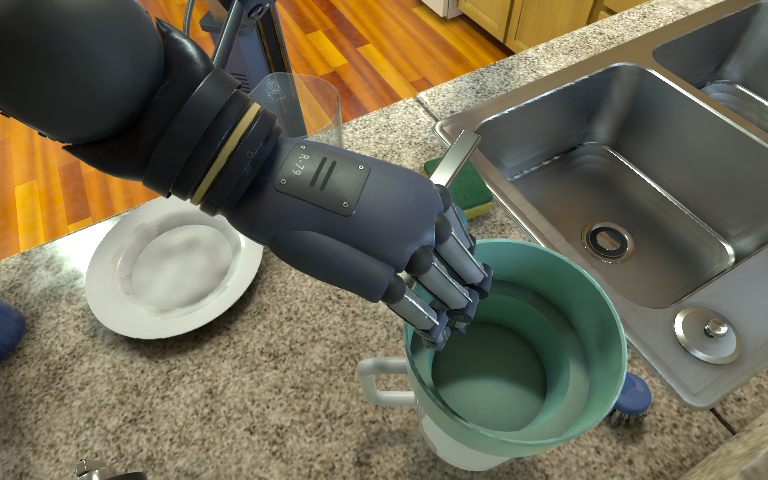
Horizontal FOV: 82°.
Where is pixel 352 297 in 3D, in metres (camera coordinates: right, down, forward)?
(-0.039, 0.071, 0.538)

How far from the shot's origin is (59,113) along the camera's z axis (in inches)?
6.72

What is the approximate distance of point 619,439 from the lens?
1.434 ft

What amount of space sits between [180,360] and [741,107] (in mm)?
1171

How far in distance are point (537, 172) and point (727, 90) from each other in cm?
51.4

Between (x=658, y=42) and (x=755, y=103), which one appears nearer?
(x=658, y=42)

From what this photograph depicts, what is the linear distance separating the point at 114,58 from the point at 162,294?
0.434 meters

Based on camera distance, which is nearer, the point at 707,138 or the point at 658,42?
the point at 707,138

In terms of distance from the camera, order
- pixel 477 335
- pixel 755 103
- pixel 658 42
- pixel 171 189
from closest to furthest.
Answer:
pixel 171 189 < pixel 477 335 < pixel 658 42 < pixel 755 103

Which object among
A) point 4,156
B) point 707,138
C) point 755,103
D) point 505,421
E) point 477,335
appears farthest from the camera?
point 4,156

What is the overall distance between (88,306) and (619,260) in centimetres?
79.3

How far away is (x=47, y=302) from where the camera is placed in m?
0.552

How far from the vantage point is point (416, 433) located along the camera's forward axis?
44.8 centimetres

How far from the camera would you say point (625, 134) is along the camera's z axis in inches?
33.38

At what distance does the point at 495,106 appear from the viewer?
71.9 centimetres

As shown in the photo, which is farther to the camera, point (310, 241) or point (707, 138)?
point (707, 138)

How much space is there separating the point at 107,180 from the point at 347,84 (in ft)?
3.930

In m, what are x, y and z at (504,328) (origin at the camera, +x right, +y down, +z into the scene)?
(0.105, 0.077, 0.384)

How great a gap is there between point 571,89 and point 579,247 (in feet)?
0.896

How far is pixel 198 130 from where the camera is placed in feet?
0.594

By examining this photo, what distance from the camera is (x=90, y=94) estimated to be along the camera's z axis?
0.171m

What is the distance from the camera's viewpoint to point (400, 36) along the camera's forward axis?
245.7 centimetres

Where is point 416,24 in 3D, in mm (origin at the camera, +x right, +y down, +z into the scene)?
(186, -1236, 2518)
